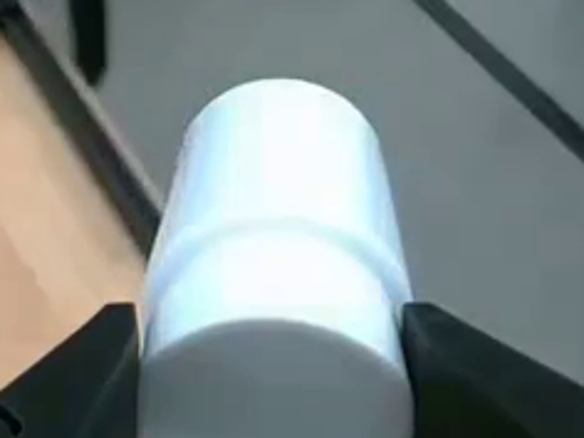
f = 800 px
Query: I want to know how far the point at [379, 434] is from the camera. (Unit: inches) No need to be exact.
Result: Estimated at 4 inches.
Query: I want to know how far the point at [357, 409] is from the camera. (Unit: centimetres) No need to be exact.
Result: Estimated at 10 centimetres.
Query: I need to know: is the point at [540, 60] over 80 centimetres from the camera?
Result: yes
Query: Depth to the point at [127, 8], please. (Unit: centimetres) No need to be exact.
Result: The depth is 174 centimetres.
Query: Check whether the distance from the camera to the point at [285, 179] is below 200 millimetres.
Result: yes
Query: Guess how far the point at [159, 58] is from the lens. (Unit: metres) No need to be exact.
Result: Looks like 1.67 metres.
